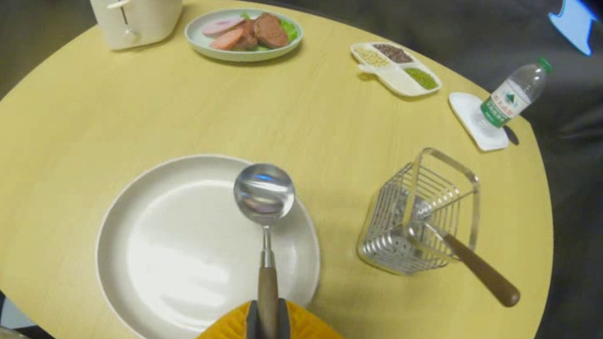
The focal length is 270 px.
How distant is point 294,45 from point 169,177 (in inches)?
12.73

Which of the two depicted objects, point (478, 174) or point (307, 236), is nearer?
point (307, 236)

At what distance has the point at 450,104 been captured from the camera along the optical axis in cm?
44.8

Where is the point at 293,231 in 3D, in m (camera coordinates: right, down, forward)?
(-0.007, 0.069, 0.256)

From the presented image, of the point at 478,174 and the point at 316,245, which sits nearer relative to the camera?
the point at 316,245

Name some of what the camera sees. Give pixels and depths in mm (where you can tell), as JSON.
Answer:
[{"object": "toaster", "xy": [136, 5]}, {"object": "wire holder", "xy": [421, 221]}, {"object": "water bottle", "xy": [513, 94]}, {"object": "spoon", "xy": [265, 221]}, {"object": "fork", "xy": [464, 258], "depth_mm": 165}, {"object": "white coaster", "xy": [469, 119], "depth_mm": 427}]

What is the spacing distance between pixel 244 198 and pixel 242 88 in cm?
24.5

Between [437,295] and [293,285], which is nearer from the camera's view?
[293,285]

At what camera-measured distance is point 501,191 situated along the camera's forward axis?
36.5cm

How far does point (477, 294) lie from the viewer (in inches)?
10.44

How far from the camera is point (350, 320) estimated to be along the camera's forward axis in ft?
0.753

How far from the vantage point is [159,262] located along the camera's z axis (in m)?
0.220

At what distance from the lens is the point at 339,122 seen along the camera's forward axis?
36.3cm

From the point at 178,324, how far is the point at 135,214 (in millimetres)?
135

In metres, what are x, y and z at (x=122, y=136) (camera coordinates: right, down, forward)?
(-0.226, -0.056, 0.290)

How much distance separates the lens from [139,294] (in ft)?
0.649

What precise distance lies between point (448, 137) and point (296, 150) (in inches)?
10.31

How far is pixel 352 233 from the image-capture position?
0.925 ft
